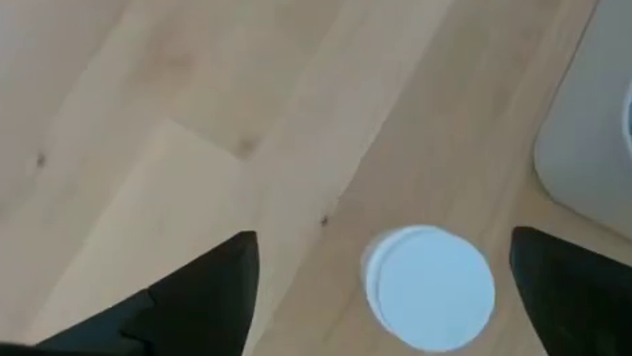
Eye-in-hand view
- What is the distance between the camera and the spot at <260, 55>? Roughly is fine.
- ~8 inches.
- how far away is the spot at <325, 343> from the spot at <112, 119>
Roughly is fine.
- ~6 inches.
- Checking: how far is the spot at <112, 119> from my camera right now? Roughly is fine.
- ~8 inches.
- Which has more distance from the camera: the spot at <325, 343> or the spot at <469, 271>?
- The spot at <325, 343>.
- Say how far the spot at <408, 104> is from the spot at <469, 271>. Roughly is fine.
- ~4 inches.
- What is the depth value of the spot at <155, 305>? Roughly is fine.
- ~3 inches.
- How far from the camera would you say the spot at <426, 86> is? Roughly is fine.
- ~8 inches.
- The spot at <408, 104>: more than 20 inches from the lens or not?
- Nope.
